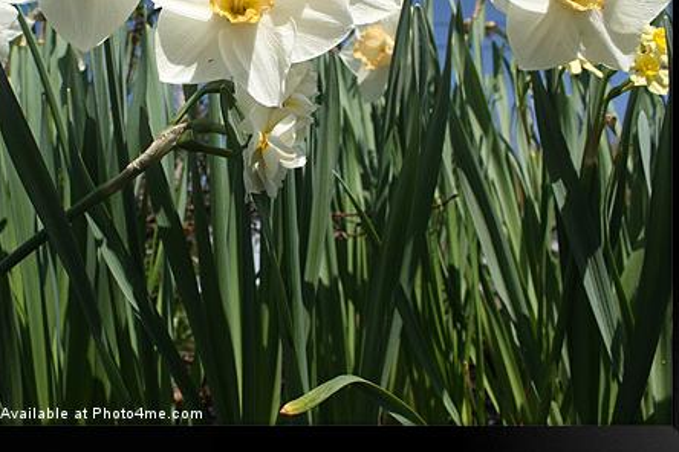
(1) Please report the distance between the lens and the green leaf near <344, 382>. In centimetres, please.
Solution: Roughly 42.1 cm.
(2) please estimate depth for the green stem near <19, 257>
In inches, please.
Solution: The camera is 16.0 in from the green stem near <19, 257>.
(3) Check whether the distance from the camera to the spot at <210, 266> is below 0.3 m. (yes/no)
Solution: No
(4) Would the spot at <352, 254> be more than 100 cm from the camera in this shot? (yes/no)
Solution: No
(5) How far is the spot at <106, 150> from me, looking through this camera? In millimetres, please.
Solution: 517 mm from the camera.
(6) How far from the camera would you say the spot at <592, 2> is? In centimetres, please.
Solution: Depth: 42.8 cm.
